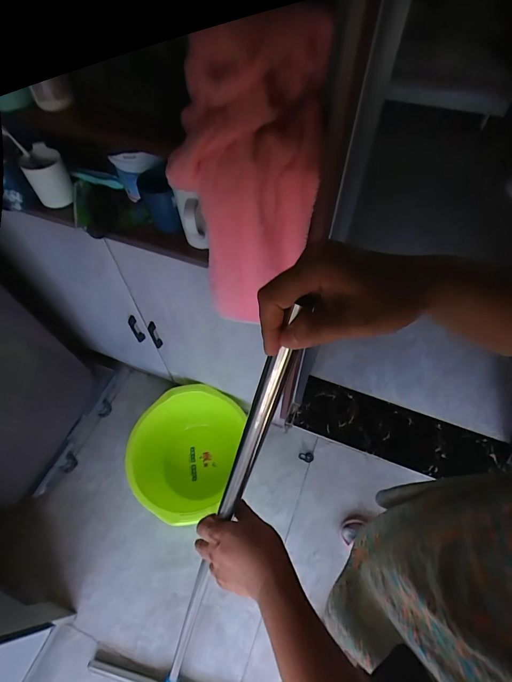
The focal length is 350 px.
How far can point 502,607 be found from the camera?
0.914 feet

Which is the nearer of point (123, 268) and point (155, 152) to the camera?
point (155, 152)

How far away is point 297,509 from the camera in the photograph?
115.8 cm

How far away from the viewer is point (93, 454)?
4.079 ft

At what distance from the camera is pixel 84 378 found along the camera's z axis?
4.061 feet

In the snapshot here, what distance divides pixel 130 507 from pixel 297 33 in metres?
1.259

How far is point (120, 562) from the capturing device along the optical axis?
107.7 centimetres

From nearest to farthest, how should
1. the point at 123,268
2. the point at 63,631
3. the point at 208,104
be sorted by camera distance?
the point at 208,104 → the point at 123,268 → the point at 63,631

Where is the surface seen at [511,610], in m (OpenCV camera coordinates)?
(0.199, 0.210, 0.270)

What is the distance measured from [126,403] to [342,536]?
34.38 inches

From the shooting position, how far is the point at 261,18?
0.376 meters

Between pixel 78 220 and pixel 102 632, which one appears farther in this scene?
pixel 102 632

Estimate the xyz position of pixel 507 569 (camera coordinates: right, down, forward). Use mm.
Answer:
(212, 192, 292)

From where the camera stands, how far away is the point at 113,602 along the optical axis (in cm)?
102.5

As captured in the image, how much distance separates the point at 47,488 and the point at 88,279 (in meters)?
0.728

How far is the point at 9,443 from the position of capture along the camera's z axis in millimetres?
1111

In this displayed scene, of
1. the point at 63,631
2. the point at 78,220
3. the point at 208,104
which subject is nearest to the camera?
the point at 208,104

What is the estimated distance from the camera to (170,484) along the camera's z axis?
118.1cm

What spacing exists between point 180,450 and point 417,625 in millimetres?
931

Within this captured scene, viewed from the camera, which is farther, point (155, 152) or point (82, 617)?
point (82, 617)

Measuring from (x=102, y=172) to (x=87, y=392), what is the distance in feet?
2.560

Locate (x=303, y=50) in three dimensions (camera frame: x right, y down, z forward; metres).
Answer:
(0.054, -0.325, 0.388)

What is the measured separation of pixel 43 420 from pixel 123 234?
0.807 meters
